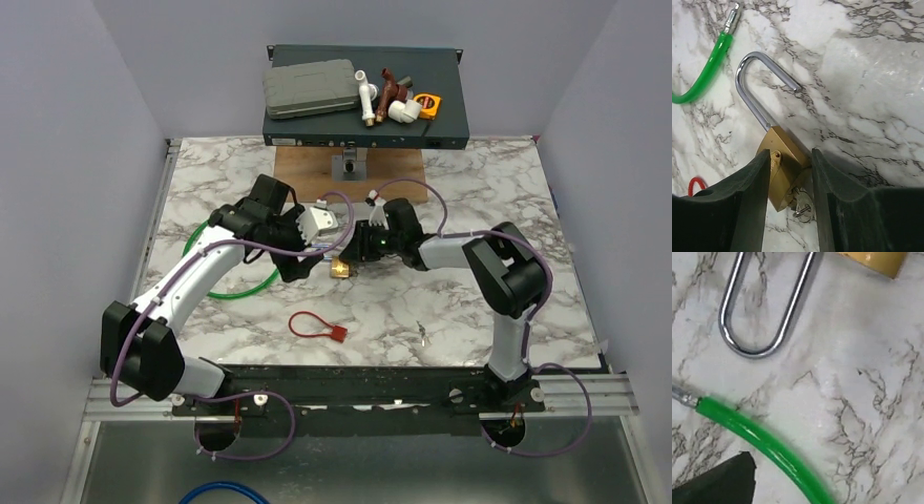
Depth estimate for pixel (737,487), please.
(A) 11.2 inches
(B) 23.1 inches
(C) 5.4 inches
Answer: (C) 5.4 inches
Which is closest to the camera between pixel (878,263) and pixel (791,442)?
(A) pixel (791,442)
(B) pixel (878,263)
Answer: (B) pixel (878,263)
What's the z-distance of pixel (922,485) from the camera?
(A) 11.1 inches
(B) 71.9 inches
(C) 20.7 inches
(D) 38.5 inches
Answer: (A) 11.1 inches
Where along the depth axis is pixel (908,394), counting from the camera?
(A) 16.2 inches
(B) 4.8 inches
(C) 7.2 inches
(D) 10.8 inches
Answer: (D) 10.8 inches
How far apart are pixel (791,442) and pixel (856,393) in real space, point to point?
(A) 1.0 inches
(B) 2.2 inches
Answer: (B) 2.2 inches
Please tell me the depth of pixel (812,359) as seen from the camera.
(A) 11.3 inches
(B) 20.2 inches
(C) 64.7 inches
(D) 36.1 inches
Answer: (A) 11.3 inches
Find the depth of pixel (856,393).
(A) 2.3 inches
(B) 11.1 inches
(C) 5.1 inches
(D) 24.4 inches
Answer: (B) 11.1 inches
